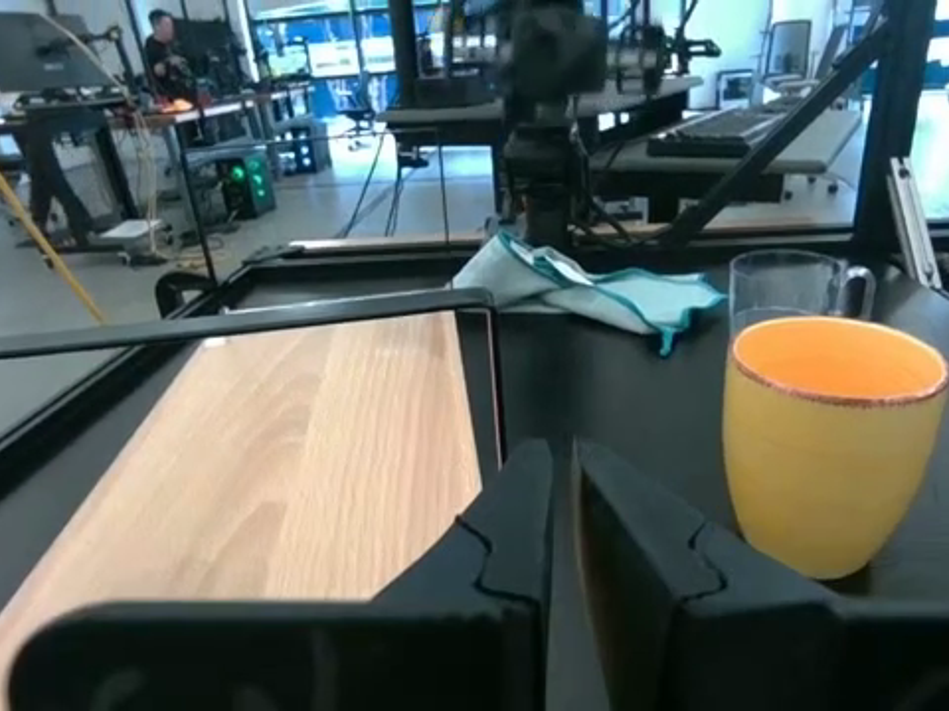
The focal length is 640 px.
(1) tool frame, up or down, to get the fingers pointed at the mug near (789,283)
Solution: down
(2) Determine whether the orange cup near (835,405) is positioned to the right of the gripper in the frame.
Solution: Yes
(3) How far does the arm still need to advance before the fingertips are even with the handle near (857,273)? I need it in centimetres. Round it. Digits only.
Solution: 33
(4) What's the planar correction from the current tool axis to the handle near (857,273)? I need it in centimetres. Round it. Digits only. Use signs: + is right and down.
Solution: [+23, +3]
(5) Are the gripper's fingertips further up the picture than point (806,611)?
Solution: Yes
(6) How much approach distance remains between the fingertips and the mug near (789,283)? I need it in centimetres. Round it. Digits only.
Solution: 33
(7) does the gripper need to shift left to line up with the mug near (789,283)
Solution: No
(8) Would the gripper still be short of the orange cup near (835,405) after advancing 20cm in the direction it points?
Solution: No
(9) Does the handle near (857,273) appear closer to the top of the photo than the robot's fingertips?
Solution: Yes
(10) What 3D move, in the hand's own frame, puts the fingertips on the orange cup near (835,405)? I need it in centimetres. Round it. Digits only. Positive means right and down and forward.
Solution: [+12, +4, +13]
